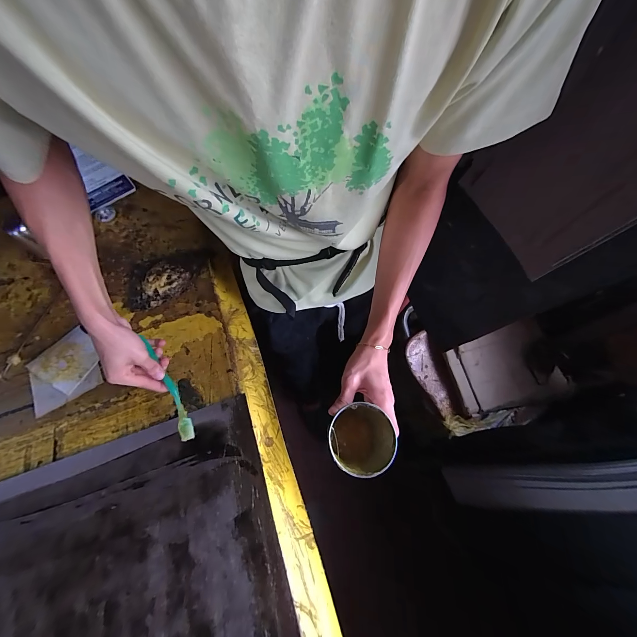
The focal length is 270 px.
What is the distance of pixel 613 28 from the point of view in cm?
23.0

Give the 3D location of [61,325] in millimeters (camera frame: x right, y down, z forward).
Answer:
(-529, 14, 557)

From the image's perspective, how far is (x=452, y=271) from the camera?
1.715ft

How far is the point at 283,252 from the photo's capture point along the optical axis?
1.383ft

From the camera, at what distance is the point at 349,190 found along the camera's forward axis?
9.92 inches

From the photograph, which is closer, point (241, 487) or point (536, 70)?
point (536, 70)

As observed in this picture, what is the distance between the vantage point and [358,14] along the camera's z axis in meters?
0.140

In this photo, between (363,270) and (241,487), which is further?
(363,270)

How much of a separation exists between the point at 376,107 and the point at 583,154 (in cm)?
24.6

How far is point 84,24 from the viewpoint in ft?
0.447

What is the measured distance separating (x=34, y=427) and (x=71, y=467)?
0.117 m

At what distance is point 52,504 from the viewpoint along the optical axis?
42.0 centimetres

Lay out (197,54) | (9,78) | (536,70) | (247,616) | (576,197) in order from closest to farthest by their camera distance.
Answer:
(197,54)
(9,78)
(536,70)
(576,197)
(247,616)

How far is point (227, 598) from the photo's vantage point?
14.30 inches

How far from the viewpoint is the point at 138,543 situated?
39.5 centimetres

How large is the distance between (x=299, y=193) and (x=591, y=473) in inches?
29.26

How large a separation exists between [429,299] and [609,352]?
0.553 m

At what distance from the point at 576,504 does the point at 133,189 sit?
1.305m

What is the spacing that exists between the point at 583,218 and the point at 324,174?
0.289 meters

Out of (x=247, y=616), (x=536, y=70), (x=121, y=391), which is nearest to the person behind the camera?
(x=536, y=70)

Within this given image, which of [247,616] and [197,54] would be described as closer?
[197,54]

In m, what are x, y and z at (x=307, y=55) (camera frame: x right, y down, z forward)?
(-0.006, -0.149, 0.153)

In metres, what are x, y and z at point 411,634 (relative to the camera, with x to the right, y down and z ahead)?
(0.230, 0.780, 0.666)
